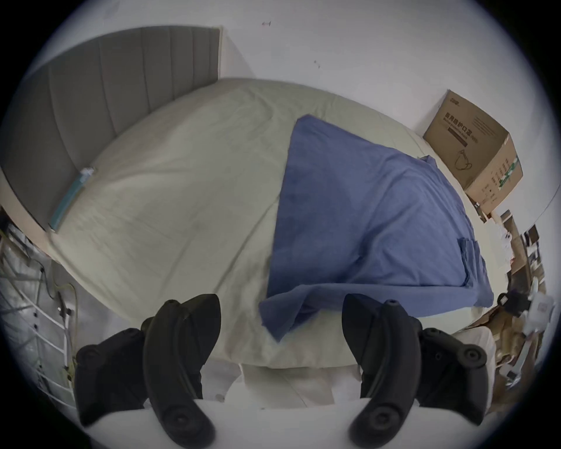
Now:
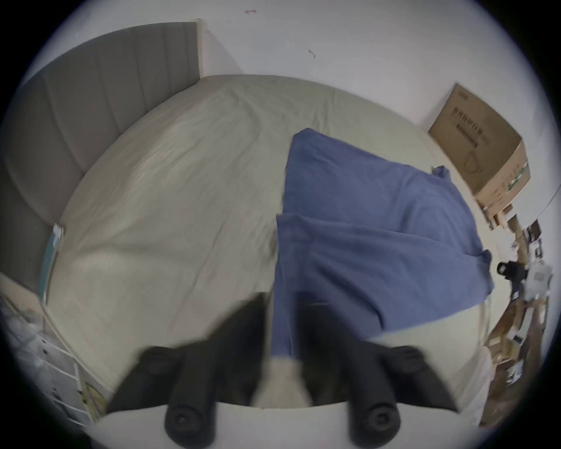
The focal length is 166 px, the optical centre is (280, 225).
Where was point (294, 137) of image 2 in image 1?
[297, 120]
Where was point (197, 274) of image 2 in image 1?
[222, 181]
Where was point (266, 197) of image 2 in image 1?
[276, 148]
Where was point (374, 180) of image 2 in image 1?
[359, 151]
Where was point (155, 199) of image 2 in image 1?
[191, 144]
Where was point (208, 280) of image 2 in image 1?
[230, 184]
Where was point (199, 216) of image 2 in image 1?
[226, 153]
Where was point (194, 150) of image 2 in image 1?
[221, 121]
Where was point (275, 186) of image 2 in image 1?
[282, 143]
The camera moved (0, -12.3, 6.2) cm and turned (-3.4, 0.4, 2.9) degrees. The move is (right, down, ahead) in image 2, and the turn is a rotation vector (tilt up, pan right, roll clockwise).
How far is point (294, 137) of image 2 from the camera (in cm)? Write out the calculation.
In image 1: (297, 120)
Lens distortion: too large to triangulate
Estimated depth ≈ 30.0 cm
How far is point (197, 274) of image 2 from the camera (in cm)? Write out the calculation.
In image 1: (222, 181)
Lens distortion: too large to triangulate
Estimated depth ≈ 15.6 cm
